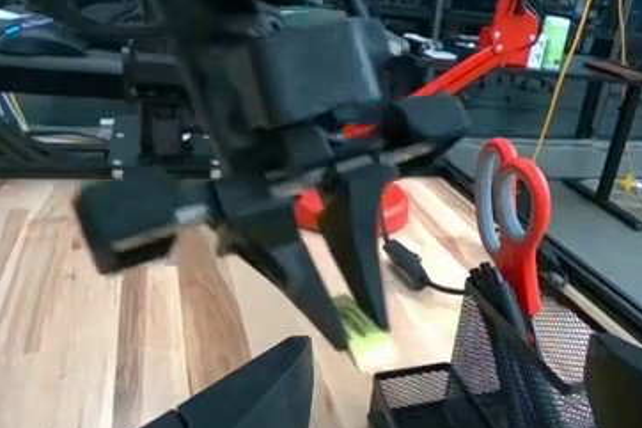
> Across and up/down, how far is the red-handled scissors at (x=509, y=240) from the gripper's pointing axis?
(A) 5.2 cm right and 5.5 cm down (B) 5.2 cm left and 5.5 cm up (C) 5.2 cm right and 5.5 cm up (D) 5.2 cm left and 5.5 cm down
A
